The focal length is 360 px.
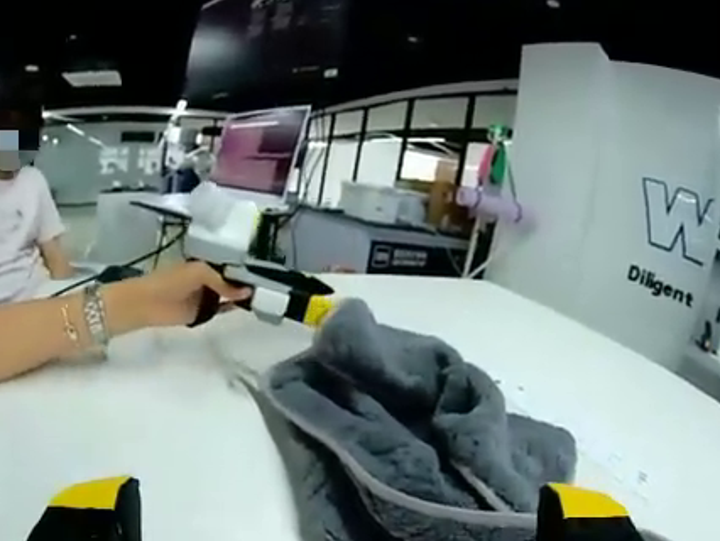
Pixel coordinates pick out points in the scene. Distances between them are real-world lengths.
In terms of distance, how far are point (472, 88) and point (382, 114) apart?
172.8 centimetres

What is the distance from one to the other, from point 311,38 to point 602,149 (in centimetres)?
235.9

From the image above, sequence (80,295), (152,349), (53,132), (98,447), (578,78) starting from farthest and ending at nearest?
(53,132) → (578,78) → (152,349) → (80,295) → (98,447)

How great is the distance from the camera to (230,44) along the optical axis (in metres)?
0.784

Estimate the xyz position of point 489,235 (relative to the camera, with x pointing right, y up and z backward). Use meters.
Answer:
(1.050, 0.304, -2.784)

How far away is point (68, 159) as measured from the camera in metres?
4.365

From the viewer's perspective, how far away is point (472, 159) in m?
3.752

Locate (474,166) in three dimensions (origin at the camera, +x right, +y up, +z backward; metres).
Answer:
(1.268, 1.183, -3.745)

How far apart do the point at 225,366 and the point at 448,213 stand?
268.1cm

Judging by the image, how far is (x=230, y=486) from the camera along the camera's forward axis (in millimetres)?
191

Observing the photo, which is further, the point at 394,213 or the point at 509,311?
the point at 394,213

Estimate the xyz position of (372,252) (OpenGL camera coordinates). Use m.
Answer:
(0.085, 0.118, -2.380)

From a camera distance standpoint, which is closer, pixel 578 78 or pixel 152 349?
pixel 152 349

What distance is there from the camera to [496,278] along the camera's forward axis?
2.707 metres

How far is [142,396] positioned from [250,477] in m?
0.133

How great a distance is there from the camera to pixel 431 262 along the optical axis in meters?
2.661

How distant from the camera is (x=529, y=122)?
243.6 cm

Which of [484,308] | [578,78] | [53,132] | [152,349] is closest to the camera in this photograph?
[152,349]

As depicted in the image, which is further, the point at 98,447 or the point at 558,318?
the point at 558,318

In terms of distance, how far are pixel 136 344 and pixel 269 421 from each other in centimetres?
19.8

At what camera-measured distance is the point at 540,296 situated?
246.1 centimetres

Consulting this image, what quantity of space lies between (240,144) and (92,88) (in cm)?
532.4

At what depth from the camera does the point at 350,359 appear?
0.917 ft
